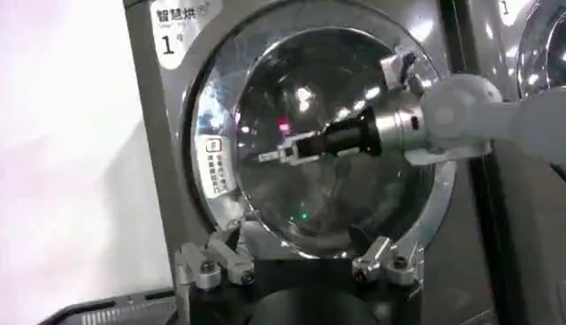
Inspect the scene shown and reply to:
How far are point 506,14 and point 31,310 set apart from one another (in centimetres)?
182.9

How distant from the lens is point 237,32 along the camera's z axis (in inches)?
21.02

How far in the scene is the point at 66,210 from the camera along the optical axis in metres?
1.187

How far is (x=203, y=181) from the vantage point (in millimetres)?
533

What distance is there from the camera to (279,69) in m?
0.574

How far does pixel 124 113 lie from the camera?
1255 millimetres

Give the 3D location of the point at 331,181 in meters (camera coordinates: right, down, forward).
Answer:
(0.100, 0.032, 0.615)

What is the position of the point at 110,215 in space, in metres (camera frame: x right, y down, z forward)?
(-0.725, 0.209, 1.217)

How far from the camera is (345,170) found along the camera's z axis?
2.030 ft

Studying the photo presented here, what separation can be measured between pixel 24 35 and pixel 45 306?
110.3 cm

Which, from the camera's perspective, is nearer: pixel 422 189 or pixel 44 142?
pixel 422 189

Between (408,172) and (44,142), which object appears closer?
(408,172)

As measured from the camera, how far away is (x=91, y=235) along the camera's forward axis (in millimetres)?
1198

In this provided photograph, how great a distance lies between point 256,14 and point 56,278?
4.253 feet

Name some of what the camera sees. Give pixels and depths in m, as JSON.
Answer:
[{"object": "door", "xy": [345, 199], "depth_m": 0.617}]

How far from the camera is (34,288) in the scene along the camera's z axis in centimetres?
115.0

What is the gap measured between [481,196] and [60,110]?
1.526 m
